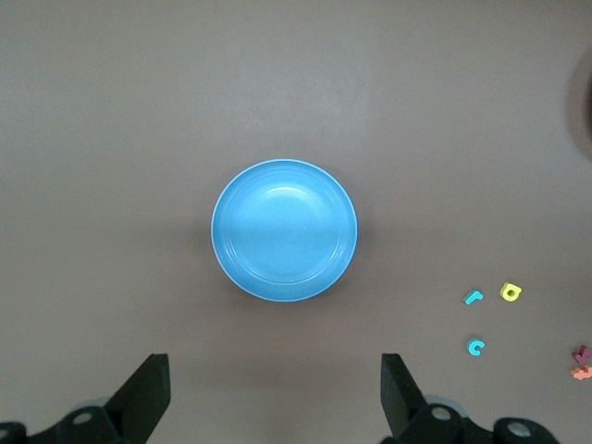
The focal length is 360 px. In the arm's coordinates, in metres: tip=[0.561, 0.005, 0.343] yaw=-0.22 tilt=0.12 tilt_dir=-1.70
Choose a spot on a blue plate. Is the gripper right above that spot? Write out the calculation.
Blue plate: at (284, 232)
Spot straight below the gripper: (288, 219)
Error right in the picture ~ -0.006 m
Error up in the picture ~ -0.019 m
Picture right, in the arm's axes = (cos(yaw), sin(yaw)) = (cos(-0.22), sin(-0.22)) = (0.976, -0.218)
Picture up, in the arm's axes = (-sin(yaw), cos(yaw)) = (0.218, 0.976)
Move = error right * picture right + error up * picture up = -0.006 * (0.976, -0.218) + (-0.019) * (0.218, 0.976) = (-0.010, -0.017) m
New position = tip + move = (0.561, 0.005) + (-0.010, -0.017) = (0.551, -0.012) m
Length of the move = sqrt((-0.010)**2 + (-0.017)**2) = 0.01972 m
Lined up (within 0.02 m)? 0.01972 < 0.02, so yes
